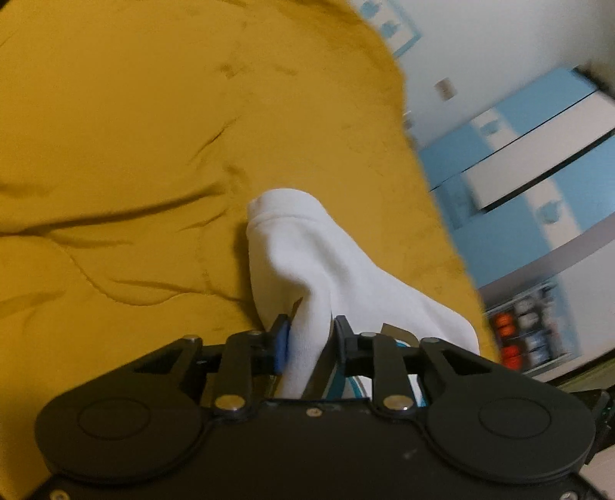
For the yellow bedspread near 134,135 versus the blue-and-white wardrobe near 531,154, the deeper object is the blue-and-white wardrobe.
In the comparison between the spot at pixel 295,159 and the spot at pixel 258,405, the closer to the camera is the spot at pixel 258,405.
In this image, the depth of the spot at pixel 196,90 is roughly two hundred five millimetres.
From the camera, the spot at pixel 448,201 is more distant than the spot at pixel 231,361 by one thousand six hundred ten millimetres.
